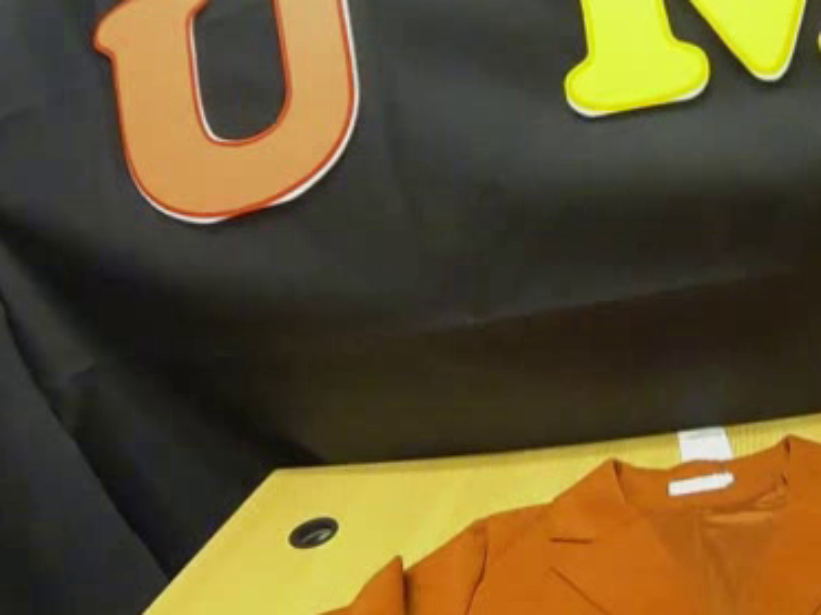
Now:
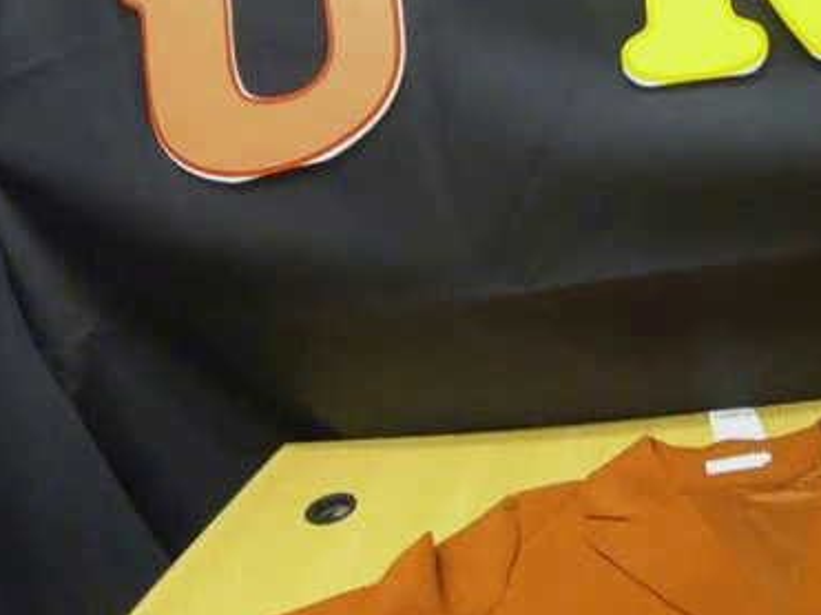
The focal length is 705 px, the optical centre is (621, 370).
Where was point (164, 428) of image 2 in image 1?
[160, 457]
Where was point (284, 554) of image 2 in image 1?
[270, 575]
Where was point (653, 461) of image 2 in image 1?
[616, 483]
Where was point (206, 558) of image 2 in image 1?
[197, 580]
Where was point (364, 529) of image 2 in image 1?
[344, 552]
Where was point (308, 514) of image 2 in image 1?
[293, 538]
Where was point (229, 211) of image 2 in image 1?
[203, 250]
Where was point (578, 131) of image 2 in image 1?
[527, 163]
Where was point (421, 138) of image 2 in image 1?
[379, 174]
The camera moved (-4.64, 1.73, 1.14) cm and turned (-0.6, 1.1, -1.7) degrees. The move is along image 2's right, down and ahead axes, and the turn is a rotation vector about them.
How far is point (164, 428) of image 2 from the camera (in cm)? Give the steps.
In image 1: (160, 457)
Lens distortion: too large to triangulate
Estimated depth: about 73.1 cm
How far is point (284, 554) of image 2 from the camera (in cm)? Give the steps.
In image 1: (270, 575)
Lens distortion: too large to triangulate
Estimated depth: about 56.4 cm
